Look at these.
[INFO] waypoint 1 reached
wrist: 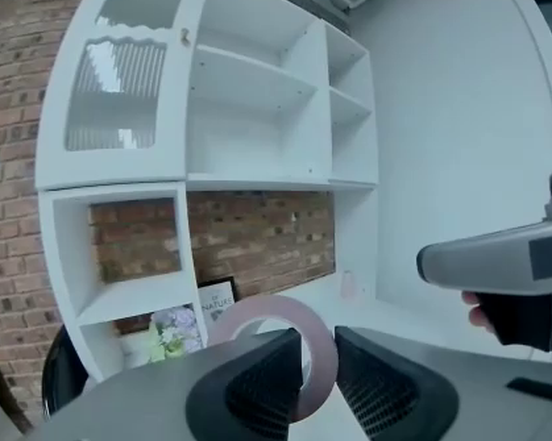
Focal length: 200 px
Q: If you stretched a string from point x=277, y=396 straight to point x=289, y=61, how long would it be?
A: 38.3 inches
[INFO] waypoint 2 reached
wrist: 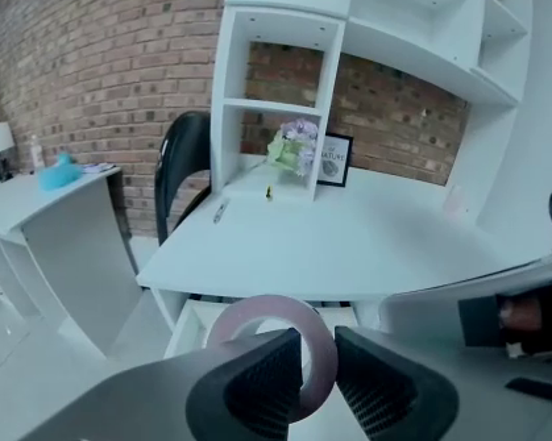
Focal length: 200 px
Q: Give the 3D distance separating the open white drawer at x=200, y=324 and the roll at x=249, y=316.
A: 14.7 inches
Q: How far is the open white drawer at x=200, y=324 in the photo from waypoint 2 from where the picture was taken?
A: 15.6 inches
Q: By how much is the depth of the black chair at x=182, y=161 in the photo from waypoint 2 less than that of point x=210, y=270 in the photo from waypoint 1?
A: 12.1 inches
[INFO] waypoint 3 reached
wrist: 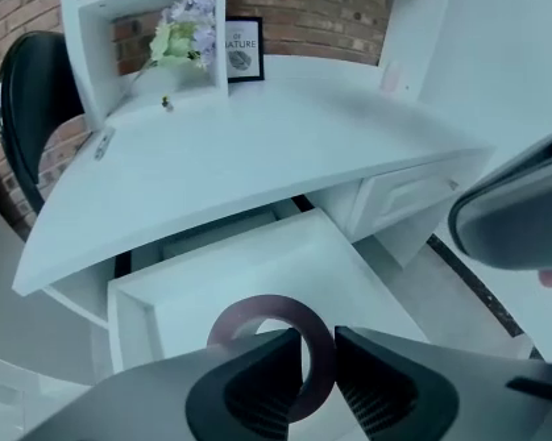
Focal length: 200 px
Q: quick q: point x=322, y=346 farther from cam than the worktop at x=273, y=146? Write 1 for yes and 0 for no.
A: 0
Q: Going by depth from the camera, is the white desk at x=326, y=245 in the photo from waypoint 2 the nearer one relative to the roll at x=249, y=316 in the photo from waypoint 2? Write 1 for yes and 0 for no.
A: 0
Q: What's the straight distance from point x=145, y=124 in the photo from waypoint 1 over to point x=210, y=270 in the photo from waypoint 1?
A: 21.1 inches
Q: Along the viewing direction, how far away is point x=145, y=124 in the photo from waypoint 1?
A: 14.1 inches
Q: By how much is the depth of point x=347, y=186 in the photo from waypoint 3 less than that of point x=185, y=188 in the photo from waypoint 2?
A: 25.6 inches
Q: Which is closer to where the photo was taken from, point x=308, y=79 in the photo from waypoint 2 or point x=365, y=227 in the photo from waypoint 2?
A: Point x=365, y=227 in the photo from waypoint 2
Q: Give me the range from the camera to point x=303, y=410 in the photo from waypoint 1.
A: 3.3 inches
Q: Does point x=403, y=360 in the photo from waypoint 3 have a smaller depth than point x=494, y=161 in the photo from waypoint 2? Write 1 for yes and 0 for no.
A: 1
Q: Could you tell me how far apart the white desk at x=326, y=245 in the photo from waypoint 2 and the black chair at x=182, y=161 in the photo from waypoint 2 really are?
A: 14.2 inches
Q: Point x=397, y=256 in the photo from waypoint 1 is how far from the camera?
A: 38.3 inches
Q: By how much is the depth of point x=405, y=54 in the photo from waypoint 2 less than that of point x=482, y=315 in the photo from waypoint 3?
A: 8.7 inches
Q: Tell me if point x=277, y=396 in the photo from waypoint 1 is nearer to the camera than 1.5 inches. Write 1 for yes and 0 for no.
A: 0
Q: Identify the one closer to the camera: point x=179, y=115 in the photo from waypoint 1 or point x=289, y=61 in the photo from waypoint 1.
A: Point x=179, y=115 in the photo from waypoint 1
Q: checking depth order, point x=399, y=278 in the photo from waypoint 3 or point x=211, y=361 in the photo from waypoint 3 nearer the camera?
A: Point x=211, y=361 in the photo from waypoint 3
